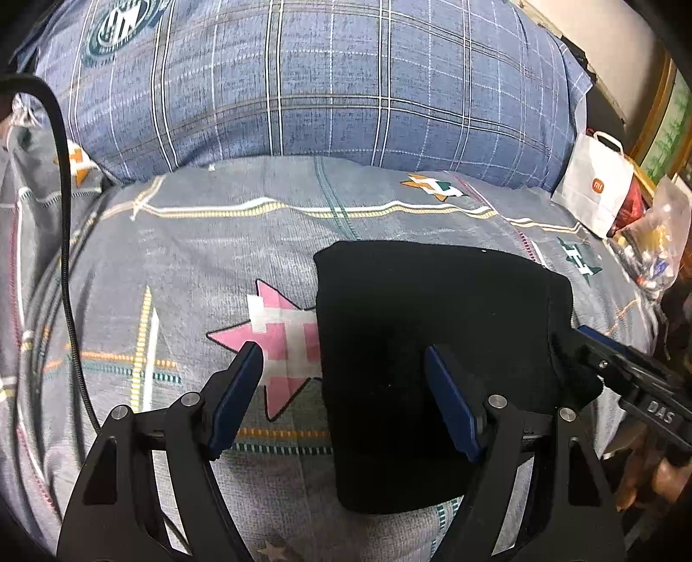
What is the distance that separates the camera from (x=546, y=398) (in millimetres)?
132

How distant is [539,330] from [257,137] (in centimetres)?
39.1

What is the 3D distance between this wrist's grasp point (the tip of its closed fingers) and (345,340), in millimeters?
17

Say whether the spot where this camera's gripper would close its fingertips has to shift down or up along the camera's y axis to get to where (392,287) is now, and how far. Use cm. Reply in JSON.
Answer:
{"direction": "up", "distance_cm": 3.3}

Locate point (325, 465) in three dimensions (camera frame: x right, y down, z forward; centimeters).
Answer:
(-0.9, 10.0, 12.1)

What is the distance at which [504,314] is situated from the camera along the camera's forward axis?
6.17 inches

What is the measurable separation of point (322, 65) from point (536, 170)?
1.724ft

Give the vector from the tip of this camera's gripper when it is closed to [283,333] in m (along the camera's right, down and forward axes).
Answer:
(-0.038, -0.003, 0.037)

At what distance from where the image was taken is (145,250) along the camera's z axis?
0.635 ft

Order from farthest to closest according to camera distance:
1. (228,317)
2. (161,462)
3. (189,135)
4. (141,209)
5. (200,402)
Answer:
(189,135) → (141,209) → (228,317) → (161,462) → (200,402)

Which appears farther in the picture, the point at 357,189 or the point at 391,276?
the point at 357,189

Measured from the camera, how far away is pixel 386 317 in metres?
0.151

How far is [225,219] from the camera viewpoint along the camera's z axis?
0.232 metres

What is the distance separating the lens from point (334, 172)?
32.8 centimetres

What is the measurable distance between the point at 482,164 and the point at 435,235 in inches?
12.14

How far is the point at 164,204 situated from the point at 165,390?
0.696 feet

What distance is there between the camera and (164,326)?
155 mm

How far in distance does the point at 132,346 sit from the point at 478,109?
22.54 inches

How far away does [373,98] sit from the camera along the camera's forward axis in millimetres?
318

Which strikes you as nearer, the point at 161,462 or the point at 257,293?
the point at 161,462

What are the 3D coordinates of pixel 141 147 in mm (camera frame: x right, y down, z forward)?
(-284, -193, 260)

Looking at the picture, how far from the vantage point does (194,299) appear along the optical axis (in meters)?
0.171

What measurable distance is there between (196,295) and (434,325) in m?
0.163

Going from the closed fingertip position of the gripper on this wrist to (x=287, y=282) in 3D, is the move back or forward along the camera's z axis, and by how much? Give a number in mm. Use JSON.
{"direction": "forward", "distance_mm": 63}

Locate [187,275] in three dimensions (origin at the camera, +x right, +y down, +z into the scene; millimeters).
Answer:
(-120, -6, 183)

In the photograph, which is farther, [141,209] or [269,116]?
[269,116]

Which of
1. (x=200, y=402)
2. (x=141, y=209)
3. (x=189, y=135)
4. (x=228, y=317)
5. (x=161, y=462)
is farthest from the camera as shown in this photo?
(x=189, y=135)
